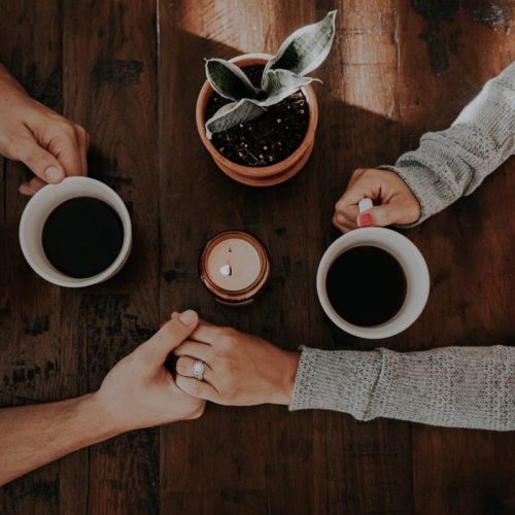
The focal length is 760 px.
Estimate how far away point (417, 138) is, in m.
0.781
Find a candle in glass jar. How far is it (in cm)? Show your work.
Position in the image: (234, 267)
Edge pixels: (231, 231), (237, 303)
Size in pixels = sqrt((237 - 231)**2 + (303 - 231)**2) = 72 px
True size ~ 6.8 cm
Distance = focal length * true size / size in pixels = 760 * 6.8 / 72 = 71.8 cm
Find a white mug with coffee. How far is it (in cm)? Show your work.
Position in the image: (373, 281)
Edge pixels: (359, 203), (386, 337)
Size in pixels = sqrt((386 - 359)**2 + (337 - 203)**2) = 137 px
True size ~ 12.9 cm
Distance = focal length * true size / size in pixels = 760 * 12.9 / 137 = 71.6 cm
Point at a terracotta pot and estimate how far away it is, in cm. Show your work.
Position in the image: (264, 171)
Edge pixels: (207, 81), (288, 178)
Size in pixels = sqrt((288 - 207)**2 + (178 - 81)**2) = 126 px
True size ~ 11.5 cm
Distance = focal length * true size / size in pixels = 760 * 11.5 / 126 = 69.4 cm
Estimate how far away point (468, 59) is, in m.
0.785
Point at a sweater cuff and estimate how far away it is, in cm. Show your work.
Position in the image: (335, 380)
Edge pixels: (294, 386), (379, 373)
Size in pixels = sqrt((379 - 294)**2 + (386 - 373)**2) = 86 px
True size ~ 8.3 cm
Distance = focal length * true size / size in pixels = 760 * 8.3 / 86 = 73.3 cm
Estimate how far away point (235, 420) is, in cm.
75.9
